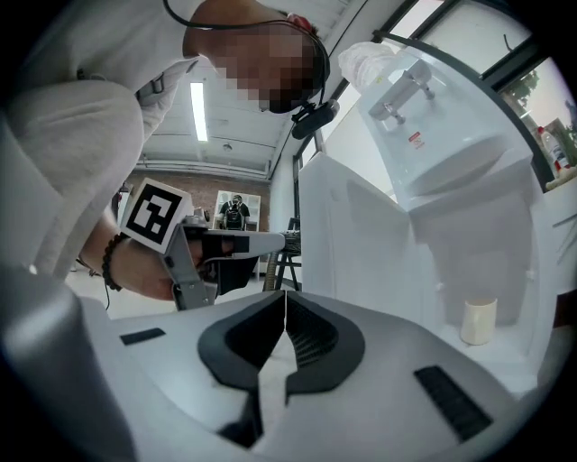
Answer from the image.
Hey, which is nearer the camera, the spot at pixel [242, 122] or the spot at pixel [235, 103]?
the spot at pixel [235, 103]
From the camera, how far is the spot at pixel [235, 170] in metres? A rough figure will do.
3.0 metres
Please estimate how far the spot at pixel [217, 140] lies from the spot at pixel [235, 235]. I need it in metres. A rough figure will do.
3.3 metres
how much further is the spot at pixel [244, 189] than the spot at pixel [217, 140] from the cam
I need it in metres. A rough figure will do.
0.8 metres
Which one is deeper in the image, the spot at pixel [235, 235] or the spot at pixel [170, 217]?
the spot at pixel [235, 235]
